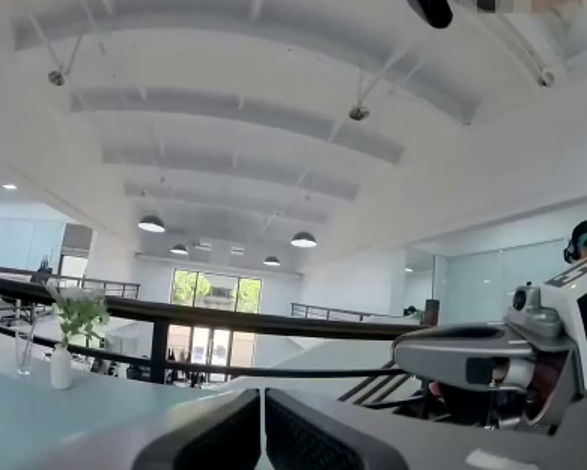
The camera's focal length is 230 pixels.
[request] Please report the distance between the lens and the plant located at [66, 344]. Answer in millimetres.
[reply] 385mm or so.
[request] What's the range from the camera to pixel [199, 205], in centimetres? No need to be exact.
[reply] The depth is 534cm.
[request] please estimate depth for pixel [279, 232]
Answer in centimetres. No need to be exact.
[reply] About 626cm from the camera.
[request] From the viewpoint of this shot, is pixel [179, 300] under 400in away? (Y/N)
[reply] Y
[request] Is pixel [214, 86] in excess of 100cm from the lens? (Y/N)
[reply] Y
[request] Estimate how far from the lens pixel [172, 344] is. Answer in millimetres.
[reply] Close to 6231mm.
